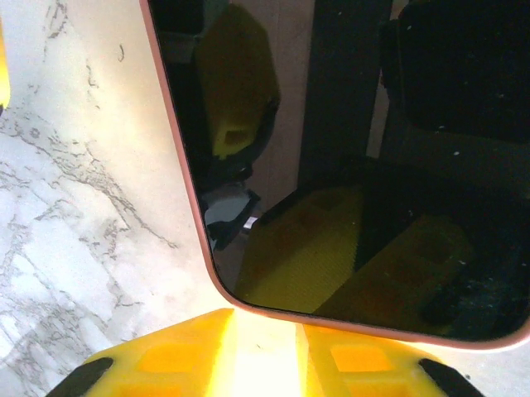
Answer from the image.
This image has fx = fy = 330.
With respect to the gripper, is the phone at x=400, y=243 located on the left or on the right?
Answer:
Should be right.
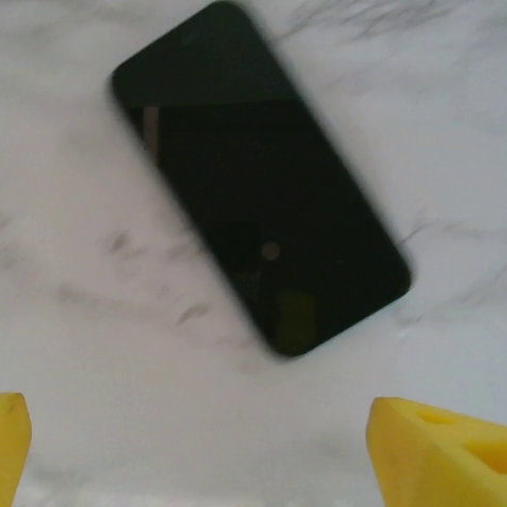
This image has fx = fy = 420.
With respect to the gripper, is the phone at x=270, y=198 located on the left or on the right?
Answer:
Should be right.
